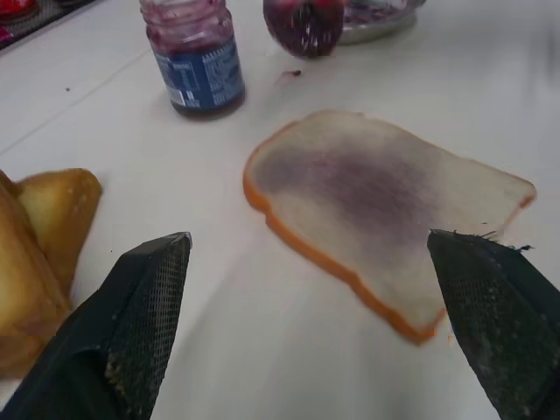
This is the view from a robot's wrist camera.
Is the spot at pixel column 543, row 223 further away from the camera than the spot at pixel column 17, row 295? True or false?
true
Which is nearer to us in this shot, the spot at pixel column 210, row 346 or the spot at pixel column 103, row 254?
the spot at pixel column 210, row 346
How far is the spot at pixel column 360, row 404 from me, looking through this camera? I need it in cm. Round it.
around 13 cm
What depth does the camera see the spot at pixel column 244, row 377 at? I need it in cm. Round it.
around 14 cm
